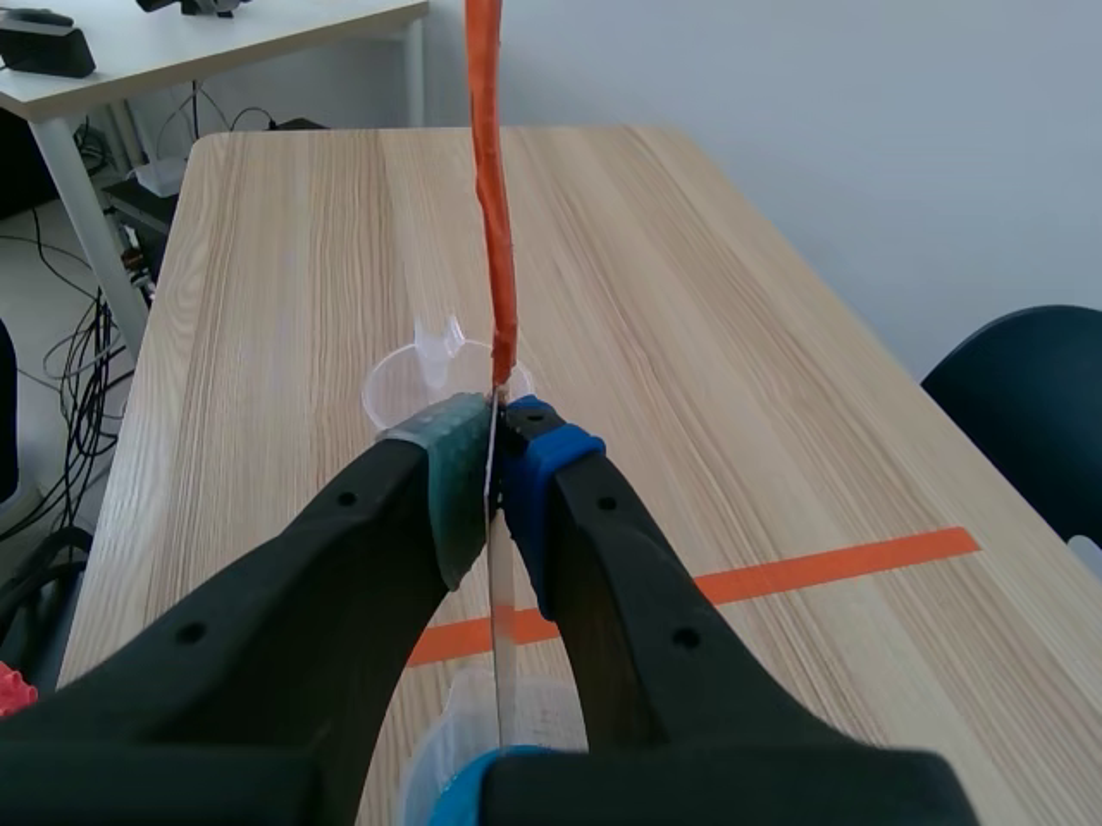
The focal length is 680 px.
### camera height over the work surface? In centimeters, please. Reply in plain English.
It's 34.5 cm up.

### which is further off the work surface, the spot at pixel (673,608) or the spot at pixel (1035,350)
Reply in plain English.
The spot at pixel (673,608) is higher.

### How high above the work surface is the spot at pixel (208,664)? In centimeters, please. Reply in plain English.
It's 28.4 cm up.

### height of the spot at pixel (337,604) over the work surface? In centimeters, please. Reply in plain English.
It's 27.2 cm up.

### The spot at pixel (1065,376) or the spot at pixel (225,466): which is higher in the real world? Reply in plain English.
It's the spot at pixel (1065,376).

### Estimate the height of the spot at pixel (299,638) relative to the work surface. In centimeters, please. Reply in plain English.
Its height is 27.6 cm.

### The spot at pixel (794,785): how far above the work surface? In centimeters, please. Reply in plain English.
It's 29.8 cm up.

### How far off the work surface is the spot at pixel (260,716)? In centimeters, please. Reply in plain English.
Its height is 27.6 cm.

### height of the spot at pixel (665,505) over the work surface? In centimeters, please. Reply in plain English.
It's 0.0 cm up.

